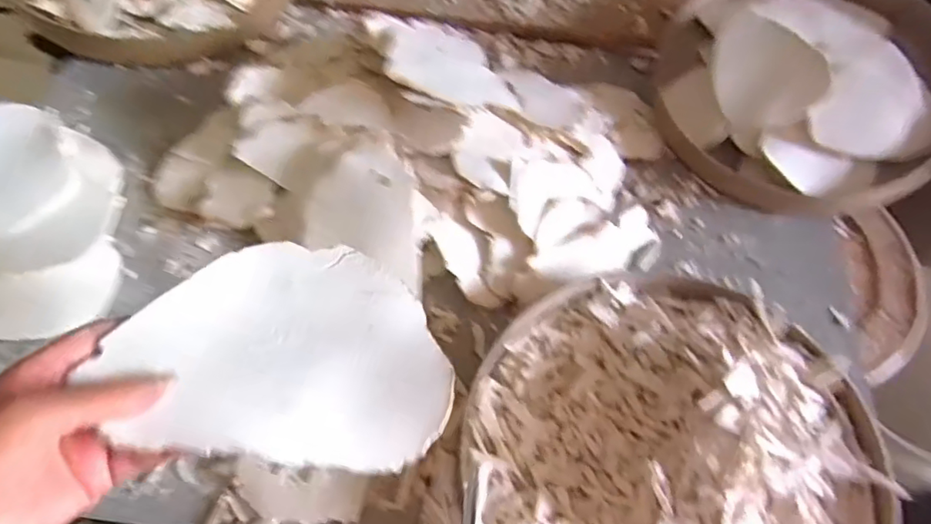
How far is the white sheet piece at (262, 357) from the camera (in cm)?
32.6
